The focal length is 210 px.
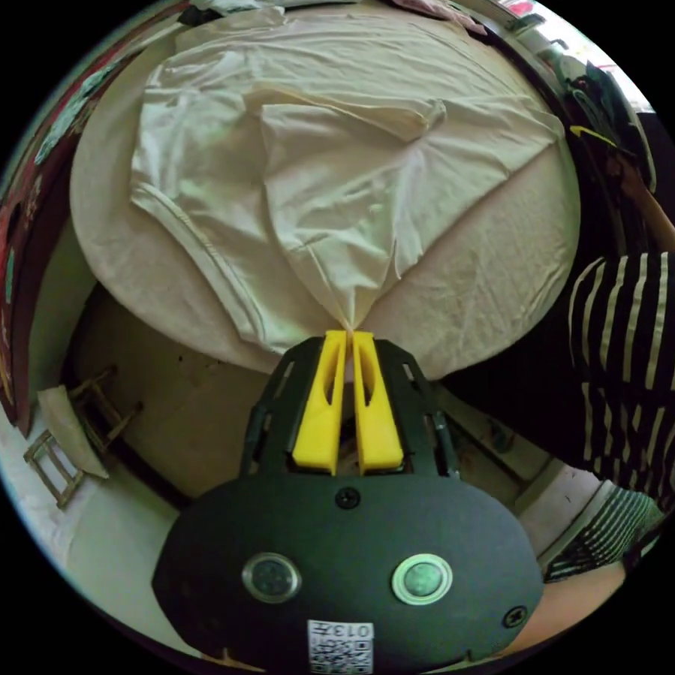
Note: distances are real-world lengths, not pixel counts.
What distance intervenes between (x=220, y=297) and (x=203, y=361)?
3.006 feet

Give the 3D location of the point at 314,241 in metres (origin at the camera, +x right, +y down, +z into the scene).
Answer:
(-0.019, -0.075, 0.154)

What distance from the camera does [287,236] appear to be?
0.150m

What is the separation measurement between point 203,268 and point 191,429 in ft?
3.933

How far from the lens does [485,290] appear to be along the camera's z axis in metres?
0.198

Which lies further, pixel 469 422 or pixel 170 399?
pixel 170 399

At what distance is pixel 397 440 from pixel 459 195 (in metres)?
0.228

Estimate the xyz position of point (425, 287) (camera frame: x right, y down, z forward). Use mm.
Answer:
(83, -47, 185)

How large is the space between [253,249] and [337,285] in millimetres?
73

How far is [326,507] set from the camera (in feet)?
0.143

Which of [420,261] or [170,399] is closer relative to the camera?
[420,261]

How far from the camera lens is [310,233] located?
5.99 inches

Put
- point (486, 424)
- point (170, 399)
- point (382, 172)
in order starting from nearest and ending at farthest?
point (382, 172)
point (486, 424)
point (170, 399)

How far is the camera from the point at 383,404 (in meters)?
0.077

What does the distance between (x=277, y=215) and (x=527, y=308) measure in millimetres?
327

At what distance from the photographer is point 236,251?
0.489 ft

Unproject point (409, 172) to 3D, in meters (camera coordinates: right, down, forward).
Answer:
(0.064, -0.153, 0.152)

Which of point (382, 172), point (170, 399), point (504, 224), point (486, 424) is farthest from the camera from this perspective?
point (170, 399)

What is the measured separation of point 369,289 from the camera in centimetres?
16.9

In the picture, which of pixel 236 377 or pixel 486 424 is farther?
pixel 236 377

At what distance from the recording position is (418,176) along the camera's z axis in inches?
6.05

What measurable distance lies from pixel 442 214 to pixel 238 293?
0.197 m

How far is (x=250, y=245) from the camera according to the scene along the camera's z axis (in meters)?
0.149
